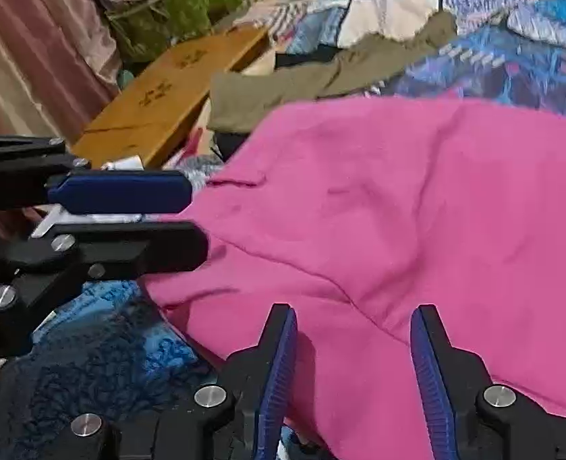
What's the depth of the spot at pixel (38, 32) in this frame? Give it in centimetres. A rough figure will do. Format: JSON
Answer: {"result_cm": 142}
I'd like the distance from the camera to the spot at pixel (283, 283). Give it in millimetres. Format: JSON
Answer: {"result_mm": 158}
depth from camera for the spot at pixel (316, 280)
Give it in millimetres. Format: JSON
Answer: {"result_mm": 157}
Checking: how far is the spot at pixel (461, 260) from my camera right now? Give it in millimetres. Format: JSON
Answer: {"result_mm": 163}
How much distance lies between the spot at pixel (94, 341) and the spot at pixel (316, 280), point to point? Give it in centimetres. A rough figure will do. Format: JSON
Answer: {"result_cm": 13}
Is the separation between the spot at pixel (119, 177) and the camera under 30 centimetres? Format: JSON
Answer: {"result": true}
